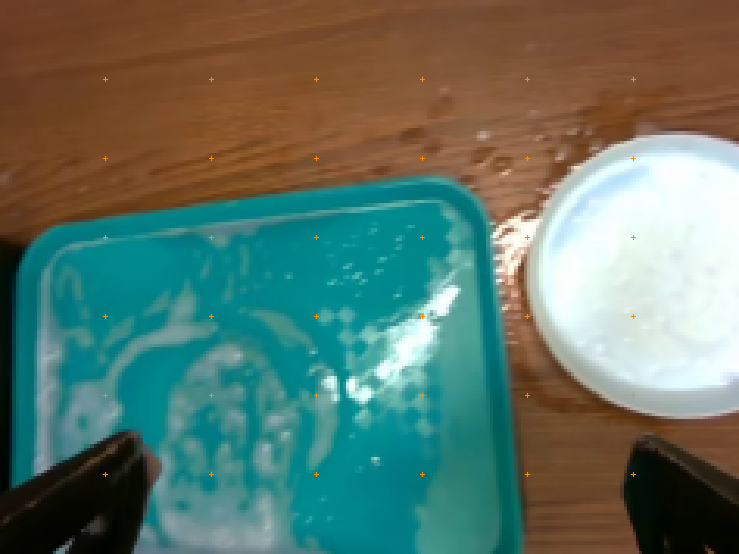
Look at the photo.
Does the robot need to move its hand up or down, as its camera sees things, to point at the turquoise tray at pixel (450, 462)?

down

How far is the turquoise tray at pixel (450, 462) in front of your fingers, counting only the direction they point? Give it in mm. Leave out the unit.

199

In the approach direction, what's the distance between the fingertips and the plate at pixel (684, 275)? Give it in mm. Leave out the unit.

238

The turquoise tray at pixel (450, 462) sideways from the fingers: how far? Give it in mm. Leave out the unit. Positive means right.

+46

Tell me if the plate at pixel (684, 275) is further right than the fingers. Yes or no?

Yes.

